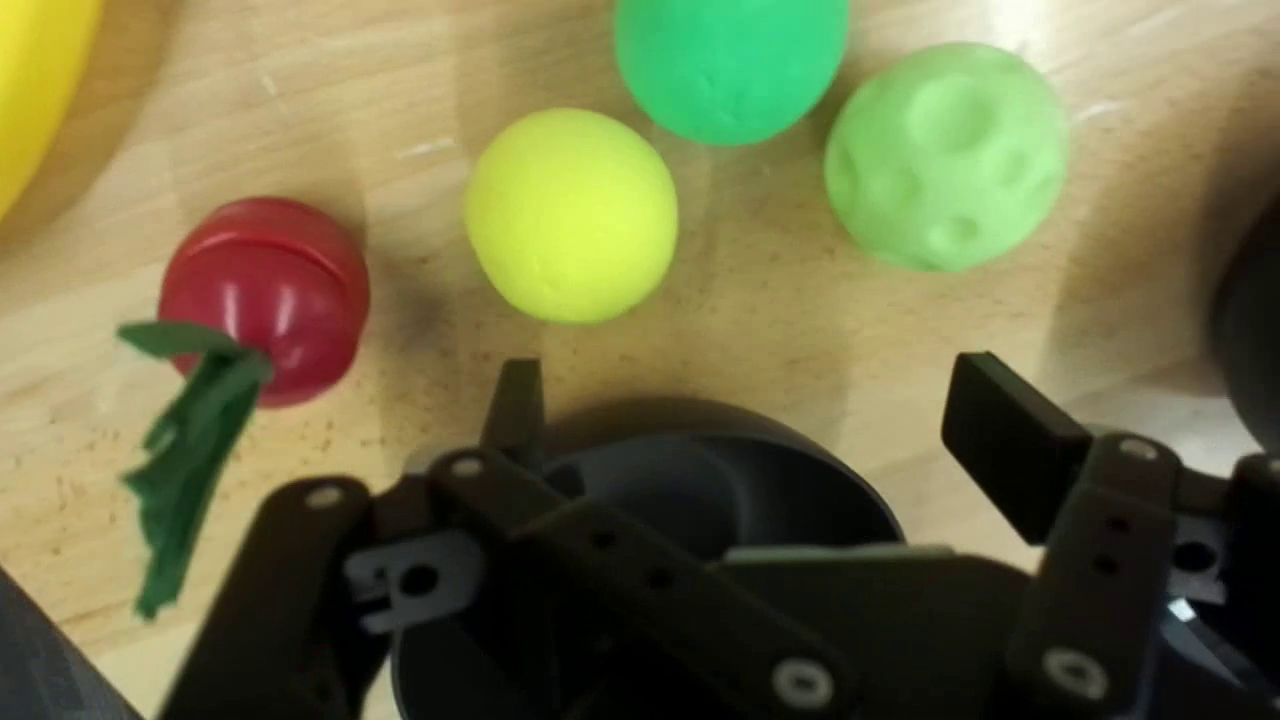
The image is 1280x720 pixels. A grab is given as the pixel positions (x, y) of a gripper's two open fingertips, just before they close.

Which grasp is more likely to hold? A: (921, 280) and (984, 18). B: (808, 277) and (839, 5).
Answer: A

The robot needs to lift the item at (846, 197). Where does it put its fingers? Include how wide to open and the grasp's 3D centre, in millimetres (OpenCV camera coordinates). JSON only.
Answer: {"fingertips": [[870, 292], [998, 2]], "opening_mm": 85, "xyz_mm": [84, -60, 214]}

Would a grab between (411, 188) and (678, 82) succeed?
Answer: No

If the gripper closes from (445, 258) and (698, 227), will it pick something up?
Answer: Yes

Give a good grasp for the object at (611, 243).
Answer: [[440, 251], [698, 159]]

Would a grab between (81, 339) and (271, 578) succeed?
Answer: Yes

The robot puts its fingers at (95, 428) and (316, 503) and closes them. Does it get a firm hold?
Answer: Yes

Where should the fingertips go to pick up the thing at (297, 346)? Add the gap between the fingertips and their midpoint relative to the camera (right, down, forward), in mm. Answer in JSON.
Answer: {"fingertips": [[111, 354], [302, 478]], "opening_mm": 44, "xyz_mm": [-90, 12, 154]}

